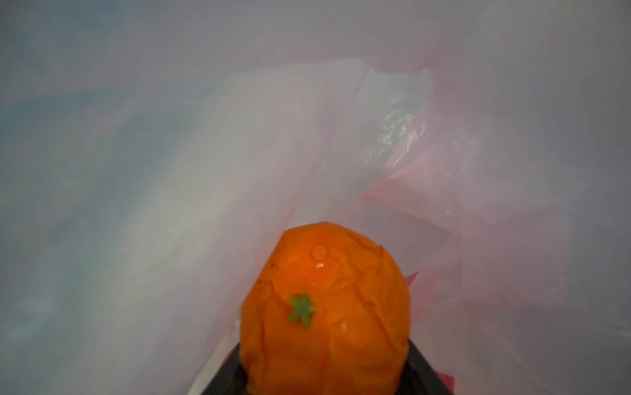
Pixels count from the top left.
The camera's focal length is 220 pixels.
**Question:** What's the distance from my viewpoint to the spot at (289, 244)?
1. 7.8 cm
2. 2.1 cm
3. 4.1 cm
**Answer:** 1.

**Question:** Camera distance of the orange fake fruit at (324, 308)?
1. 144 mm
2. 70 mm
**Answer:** 2.

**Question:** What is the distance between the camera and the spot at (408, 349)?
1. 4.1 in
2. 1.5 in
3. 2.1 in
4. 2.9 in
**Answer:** 4.

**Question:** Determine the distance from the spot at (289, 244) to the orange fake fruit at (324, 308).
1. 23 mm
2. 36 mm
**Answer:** 1.

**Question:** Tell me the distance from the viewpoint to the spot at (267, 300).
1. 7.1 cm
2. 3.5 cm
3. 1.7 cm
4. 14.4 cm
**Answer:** 1.

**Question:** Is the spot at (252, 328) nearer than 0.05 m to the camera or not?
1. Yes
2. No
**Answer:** 2.

